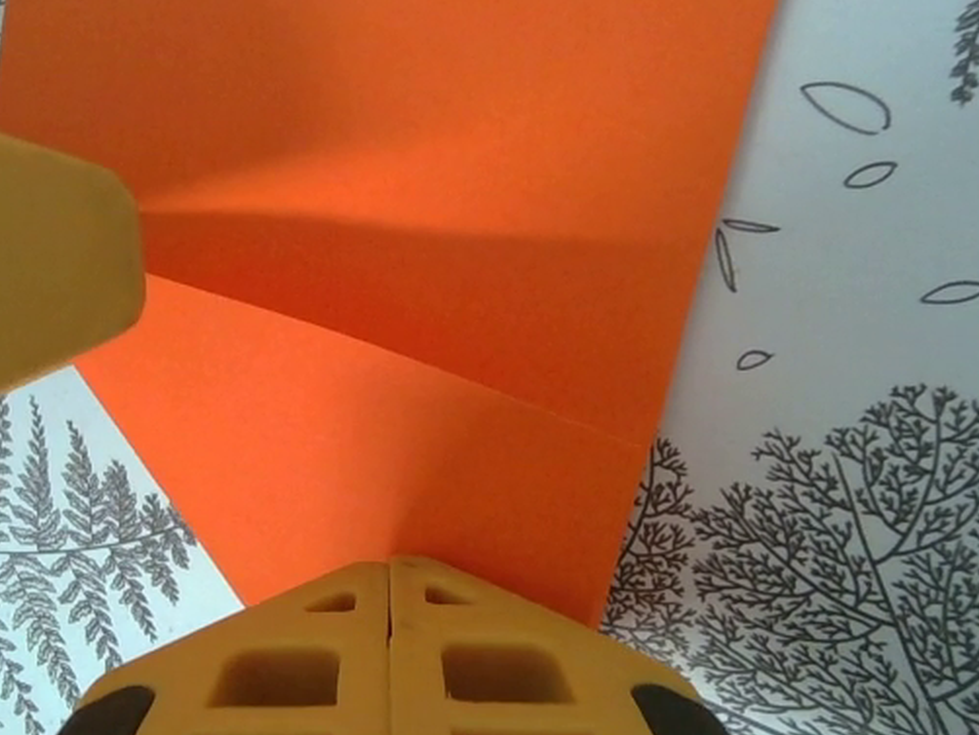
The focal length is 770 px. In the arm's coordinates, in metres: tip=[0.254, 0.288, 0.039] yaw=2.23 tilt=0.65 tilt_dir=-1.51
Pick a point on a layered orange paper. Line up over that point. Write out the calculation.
Layered orange paper: pixel (416, 104)
Going straight down, the gripper lands at: (462, 547)
Error right in the picture ≈ -0.007 m
Error up in the picture ≈ 0.063 m
Picture right, in the arm's axes = (cos(yaw), sin(yaw)) = (cos(2.23), sin(2.23)) = (-0.612, 0.790)
Picture up, in the arm's axes = (-sin(yaw), cos(yaw)) = (-0.790, -0.612)
Move = error right * picture right + error up * picture up = -0.007 * (-0.612, 0.790) + 0.063 * (-0.790, -0.612) = (-0.045, -0.044) m
New position = tip + move = (0.254, 0.288) + (-0.045, -0.044) = (0.209, 0.244) m
Length of the move = sqrt((-0.045)^2 + (-0.044)^2) = 0.063 m
Lined up before moving (within 0.02 m)? 0.063 >= 0.02, so no
